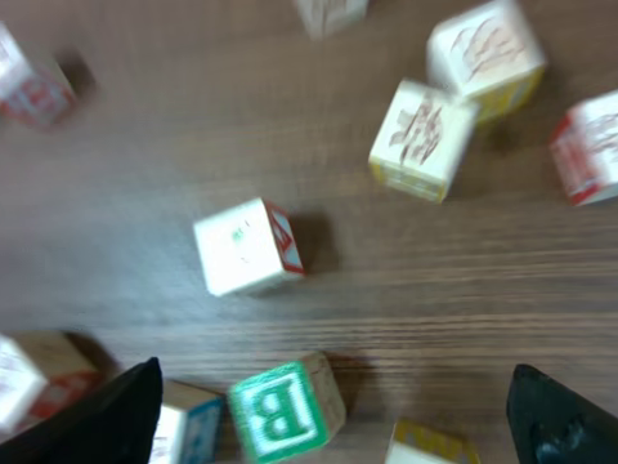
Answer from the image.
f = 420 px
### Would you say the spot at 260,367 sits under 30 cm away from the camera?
yep

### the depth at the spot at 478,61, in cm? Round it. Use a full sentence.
The spot at 478,61 is at a depth of 15 cm.

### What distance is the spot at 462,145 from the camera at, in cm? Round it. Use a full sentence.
Looking through the camera, the spot at 462,145 is about 14 cm away.

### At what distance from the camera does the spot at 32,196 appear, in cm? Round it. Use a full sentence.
The camera is separated from the spot at 32,196 by 23 cm.

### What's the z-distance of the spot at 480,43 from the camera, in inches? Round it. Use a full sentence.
The camera sees the spot at 480,43 at a depth of 6 in.

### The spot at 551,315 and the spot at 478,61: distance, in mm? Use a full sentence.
Measured point to point, the spot at 551,315 and the spot at 478,61 are 98 mm apart.

